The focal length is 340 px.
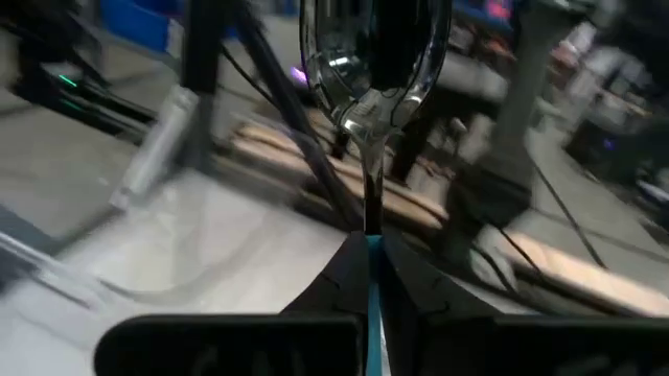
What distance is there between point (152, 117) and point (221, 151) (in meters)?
0.12

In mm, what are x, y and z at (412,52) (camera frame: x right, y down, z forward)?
(20, -37, 90)

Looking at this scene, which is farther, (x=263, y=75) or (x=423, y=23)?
(x=263, y=75)

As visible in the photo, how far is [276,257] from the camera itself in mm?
373

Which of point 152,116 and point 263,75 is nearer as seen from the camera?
point 263,75

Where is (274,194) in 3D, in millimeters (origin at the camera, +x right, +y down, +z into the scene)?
(-85, 6, 450)

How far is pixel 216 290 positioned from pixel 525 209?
0.33m

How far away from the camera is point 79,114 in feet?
1.49

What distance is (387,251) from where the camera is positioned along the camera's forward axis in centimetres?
8.9

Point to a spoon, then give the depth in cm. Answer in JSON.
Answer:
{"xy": [368, 63], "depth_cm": 9.3}

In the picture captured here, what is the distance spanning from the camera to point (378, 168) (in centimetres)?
10.0

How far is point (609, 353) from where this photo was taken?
3.4 cm

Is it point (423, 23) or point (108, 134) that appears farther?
point (108, 134)

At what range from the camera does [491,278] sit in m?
0.42

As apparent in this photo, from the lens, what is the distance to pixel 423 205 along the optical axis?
483 millimetres

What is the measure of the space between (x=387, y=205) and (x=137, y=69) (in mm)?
2272

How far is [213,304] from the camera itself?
30.4 cm

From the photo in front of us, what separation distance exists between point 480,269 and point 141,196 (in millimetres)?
411
